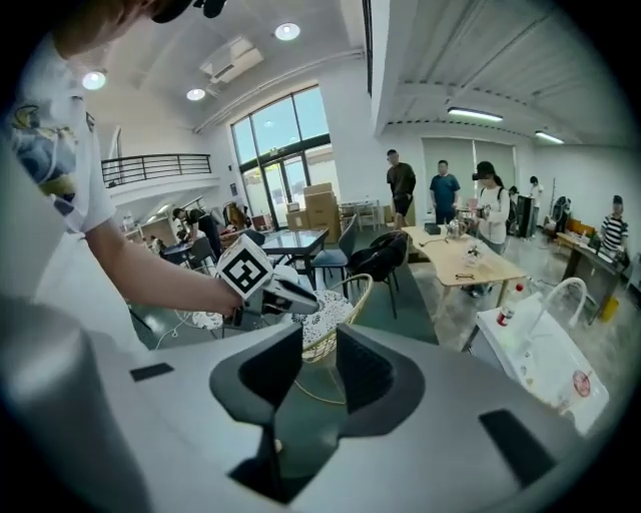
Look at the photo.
Q: What's the spatial distance between the chair at (331, 312) and pixel (276, 199)? Tell me briefly.
A: About 17.0 ft apart.
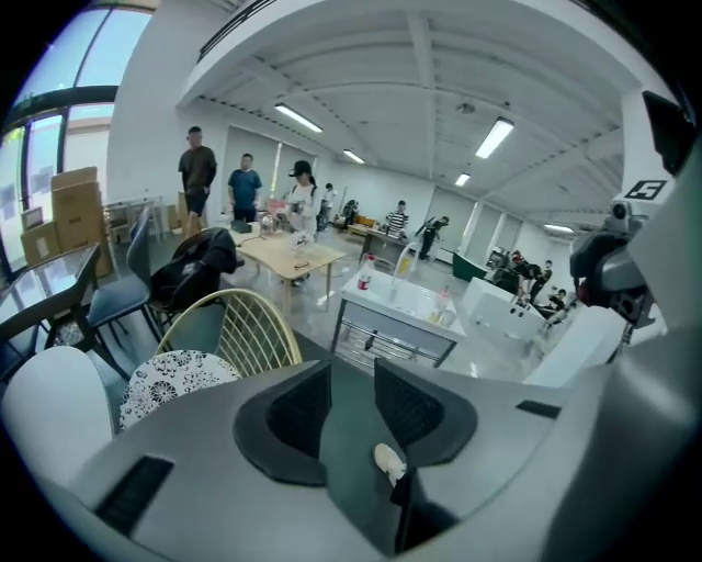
Q: What's the spatial distance between pixel (376, 282) and pixel (286, 289)? Tell me briefly.
A: About 2.1 ft apart.
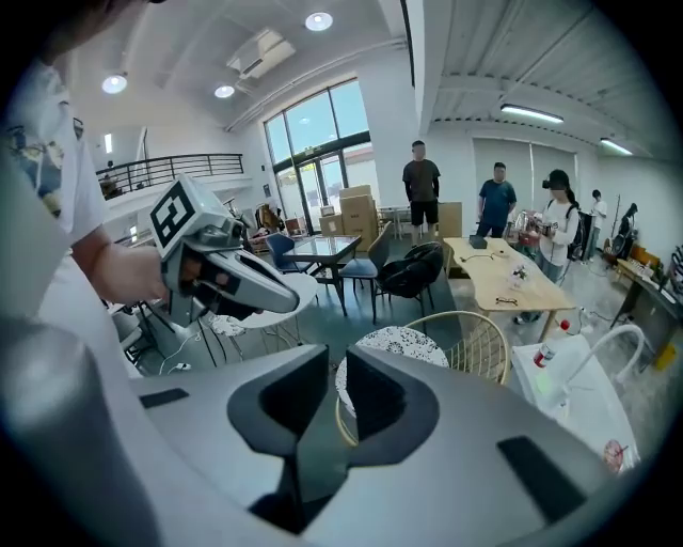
Q: What's the spatial distance between the chair at (406, 347) and pixel (240, 206)? Tell me briefly.
A: About 25.2 ft apart.
